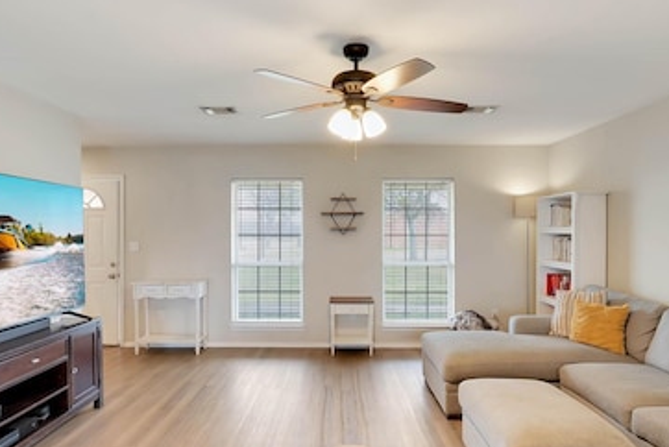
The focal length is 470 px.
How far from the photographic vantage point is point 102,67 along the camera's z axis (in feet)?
9.70

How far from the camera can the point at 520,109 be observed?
4.06 m

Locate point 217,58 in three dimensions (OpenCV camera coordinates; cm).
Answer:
(-70, -97, 278)

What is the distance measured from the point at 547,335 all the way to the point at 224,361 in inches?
128

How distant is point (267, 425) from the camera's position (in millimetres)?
3332

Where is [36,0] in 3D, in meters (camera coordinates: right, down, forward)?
(-1.35, -1.00, 2.12)

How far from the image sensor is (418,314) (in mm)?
5797

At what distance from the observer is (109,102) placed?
374cm

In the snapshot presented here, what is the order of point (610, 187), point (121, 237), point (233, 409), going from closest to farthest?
point (233, 409)
point (610, 187)
point (121, 237)

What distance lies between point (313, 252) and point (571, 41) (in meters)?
3.73

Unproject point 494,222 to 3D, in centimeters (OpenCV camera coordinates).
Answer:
(195, 0, 577)

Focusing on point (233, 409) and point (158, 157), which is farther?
point (158, 157)

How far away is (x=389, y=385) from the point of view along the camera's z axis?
4.26 m

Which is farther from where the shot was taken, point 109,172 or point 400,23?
point 109,172

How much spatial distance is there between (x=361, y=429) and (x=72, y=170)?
3.26m

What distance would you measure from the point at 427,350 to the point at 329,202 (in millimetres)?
2318

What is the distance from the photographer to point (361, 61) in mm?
2828

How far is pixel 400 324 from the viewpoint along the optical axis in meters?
5.71

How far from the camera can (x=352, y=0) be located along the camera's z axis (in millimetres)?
2108

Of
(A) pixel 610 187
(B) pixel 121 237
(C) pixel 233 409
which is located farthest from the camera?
(B) pixel 121 237

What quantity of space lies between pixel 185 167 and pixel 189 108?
1910 millimetres

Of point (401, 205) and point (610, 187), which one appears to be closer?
point (610, 187)

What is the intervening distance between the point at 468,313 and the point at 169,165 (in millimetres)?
3975
